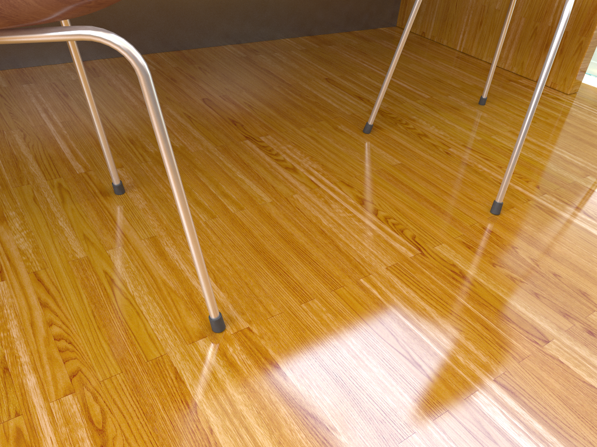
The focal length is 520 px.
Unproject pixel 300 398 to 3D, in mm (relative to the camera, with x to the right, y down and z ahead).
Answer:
(2, 198, 585)

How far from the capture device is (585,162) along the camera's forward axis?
1144mm

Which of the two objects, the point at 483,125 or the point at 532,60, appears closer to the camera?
the point at 483,125

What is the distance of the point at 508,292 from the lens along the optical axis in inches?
30.2

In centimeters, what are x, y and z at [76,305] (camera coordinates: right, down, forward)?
(-29, 11, 67)

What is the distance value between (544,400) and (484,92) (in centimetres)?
94

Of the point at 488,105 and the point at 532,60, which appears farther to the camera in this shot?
the point at 532,60

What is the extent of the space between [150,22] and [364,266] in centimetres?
103

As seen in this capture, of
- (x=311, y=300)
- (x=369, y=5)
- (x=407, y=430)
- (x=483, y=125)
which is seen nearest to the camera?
(x=407, y=430)

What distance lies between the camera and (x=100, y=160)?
3.18ft

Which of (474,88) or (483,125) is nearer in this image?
(483,125)

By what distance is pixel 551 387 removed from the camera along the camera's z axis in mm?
629

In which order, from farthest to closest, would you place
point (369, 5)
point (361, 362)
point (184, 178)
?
point (369, 5)
point (184, 178)
point (361, 362)

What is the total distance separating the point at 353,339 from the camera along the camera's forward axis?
66 cm

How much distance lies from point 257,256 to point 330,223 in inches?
6.0

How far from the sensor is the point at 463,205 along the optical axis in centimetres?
95

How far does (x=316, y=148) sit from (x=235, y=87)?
0.36 m

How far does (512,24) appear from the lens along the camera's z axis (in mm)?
1578

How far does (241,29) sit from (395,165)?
82cm

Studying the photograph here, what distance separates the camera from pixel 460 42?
5.73 ft

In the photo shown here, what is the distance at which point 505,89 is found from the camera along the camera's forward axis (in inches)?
58.6

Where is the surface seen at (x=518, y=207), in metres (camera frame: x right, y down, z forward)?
(0.41, -0.03, 0.96)

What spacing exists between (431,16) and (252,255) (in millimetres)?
1399
